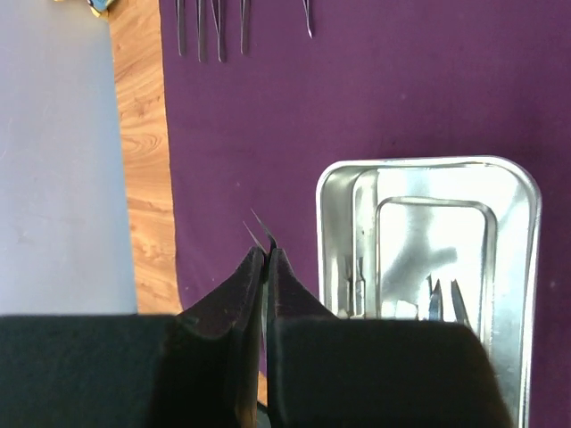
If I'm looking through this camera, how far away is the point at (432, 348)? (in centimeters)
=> roughly 3.1 centimeters
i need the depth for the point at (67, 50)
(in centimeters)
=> roughly 66.5 centimeters
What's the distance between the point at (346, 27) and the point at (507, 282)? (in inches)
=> roughly 9.7 inches
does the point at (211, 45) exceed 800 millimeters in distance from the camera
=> no
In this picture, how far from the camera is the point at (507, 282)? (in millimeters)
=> roughly 243 millimeters
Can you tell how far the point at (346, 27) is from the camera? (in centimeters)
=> roughly 30.8 centimeters
